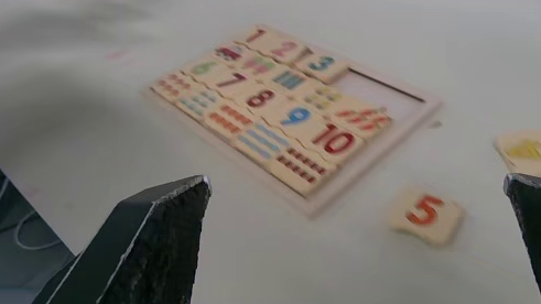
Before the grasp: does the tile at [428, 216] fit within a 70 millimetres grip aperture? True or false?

True

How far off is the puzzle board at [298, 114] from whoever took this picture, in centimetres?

30.0 centimetres

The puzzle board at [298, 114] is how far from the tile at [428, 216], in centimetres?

11.9 centimetres

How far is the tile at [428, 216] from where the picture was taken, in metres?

0.229 metres

